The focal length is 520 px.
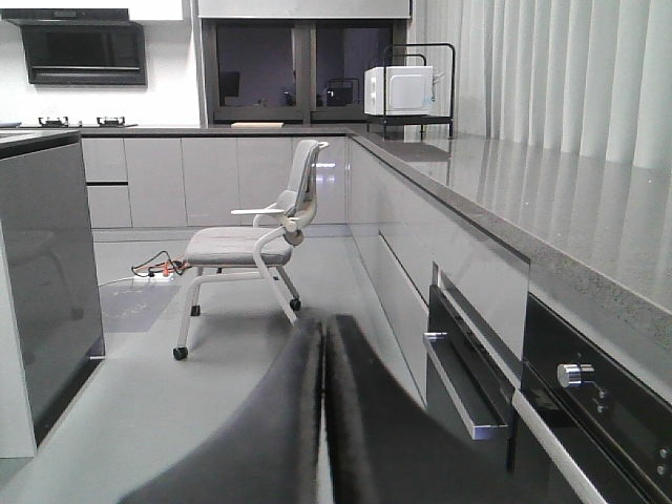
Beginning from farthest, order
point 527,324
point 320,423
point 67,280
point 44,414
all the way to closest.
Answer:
1. point 67,280
2. point 44,414
3. point 527,324
4. point 320,423

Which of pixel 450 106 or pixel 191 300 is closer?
pixel 191 300

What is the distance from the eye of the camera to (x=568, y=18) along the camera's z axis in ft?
6.13

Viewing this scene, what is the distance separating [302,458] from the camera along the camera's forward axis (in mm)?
66

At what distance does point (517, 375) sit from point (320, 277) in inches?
88.61

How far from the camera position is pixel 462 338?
1186 millimetres

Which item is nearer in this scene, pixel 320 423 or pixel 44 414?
pixel 320 423

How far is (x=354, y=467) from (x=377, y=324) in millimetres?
2423

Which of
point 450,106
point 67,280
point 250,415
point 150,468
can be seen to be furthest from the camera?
point 450,106

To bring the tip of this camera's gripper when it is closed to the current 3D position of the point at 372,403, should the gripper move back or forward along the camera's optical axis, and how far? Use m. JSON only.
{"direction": "back", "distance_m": 0.039}

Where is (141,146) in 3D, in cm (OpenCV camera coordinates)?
(-131.3, -58.8, 376.4)

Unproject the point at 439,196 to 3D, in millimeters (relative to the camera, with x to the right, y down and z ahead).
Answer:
(285, -77, 1280)

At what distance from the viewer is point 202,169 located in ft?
12.51

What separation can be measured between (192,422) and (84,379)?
55.3 centimetres

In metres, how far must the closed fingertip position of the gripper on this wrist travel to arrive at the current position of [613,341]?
0.60

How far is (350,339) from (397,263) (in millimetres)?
1918

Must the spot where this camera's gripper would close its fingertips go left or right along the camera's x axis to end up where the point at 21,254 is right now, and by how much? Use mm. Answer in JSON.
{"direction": "left", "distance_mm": 884}

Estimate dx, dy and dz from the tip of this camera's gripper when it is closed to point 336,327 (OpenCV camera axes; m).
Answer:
(0.002, -0.009, -0.010)

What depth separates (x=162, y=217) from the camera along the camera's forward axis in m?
3.91

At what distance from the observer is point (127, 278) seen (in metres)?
3.09

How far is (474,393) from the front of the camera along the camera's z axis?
1.12m

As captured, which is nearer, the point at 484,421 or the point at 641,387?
the point at 641,387

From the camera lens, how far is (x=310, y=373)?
9.1 cm

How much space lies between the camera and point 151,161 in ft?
12.45

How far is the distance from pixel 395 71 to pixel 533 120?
2.656ft

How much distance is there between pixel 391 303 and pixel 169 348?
3.178 feet

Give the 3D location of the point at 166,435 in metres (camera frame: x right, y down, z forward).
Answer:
(-0.495, 0.654, 1.650)
